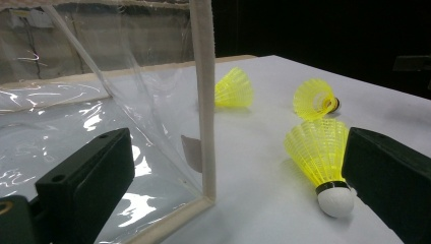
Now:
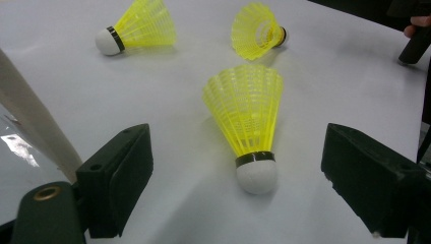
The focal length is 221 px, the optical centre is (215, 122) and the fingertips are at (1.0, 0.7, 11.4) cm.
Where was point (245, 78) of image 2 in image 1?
[322, 127]
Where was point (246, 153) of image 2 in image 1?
[326, 181]
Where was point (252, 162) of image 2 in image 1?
[331, 188]
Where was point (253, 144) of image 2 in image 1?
[331, 176]
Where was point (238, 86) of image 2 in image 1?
[317, 133]
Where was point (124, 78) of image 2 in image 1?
[216, 127]
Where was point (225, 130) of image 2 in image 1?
[305, 166]
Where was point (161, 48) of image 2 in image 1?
[238, 108]
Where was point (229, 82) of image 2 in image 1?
[309, 130]
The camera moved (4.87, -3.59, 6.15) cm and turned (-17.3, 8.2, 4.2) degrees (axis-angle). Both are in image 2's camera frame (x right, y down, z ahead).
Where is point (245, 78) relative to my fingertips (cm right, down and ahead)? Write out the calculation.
Same point in image 1: (322, 127)
Lens distortion: small
Corrected for the turn = (322, 127) rotated by (17.3, -8.2, -4.2) degrees = (286, 53)
Parallax in x = 286 - 245 = 41 px
Pixels from centre = 286 - 215 = 71 px
Depth = (focal length × move right - pixels from centre × move ahead) / parallax = (221 × 4.87 - 71 × 6.15) / 41 = (1076.27 - 436.65) / 41 = 639.62 / 41 = 15.6 cm
Right of the camera = (x - centre x) × depth / focal length = (245 - 215) × 15.6 / 221 = 2.1 cm
Down from the camera = (y - centre y) × depth / focal length = (78 - 122) × 15.6 / 221 = -3.1 cm
Offset = (right, down, depth) - fingertips = (2.1, -3.1, 15.6) - (1.0, 0.7, 11.4) = (1.1, -3.8, 4.2) cm
Would closing now pinch that exact spot? no
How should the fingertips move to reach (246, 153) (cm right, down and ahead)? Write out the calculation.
Same point in image 1: (326, 181)
Lens distortion: small
Corrected for the turn = (326, 181) rotated by (17.3, -8.2, -4.2) degrees = (288, 105)
Parallax in y = 105 - 153 = -48 px
Pixels from centre = 105 - 122 = -17 px
Depth = (focal length × move down - pixels from centre × move ahead) / parallax = (221 × (-3.59) - (-17) × 6.15) / (-48) = (-793.39 - (-104.55)) / (-48) = -688.84 / (-48) = 14.4 cm
Right of the camera = (x - centre x) × depth / focal length = (246 - 215) × 14.4 / 221 = 2.0 cm
Down from the camera = (y - centre y) × depth / focal length = (153 - 122) × 14.4 / 221 = 2.0 cm
Offset = (right, down, depth) - fingertips = (2.0, 2.0, 14.4) - (1.0, 0.7, 11.4) = (1.0, 1.3, 3.0) cm
Would closing now pinch that exact spot? no
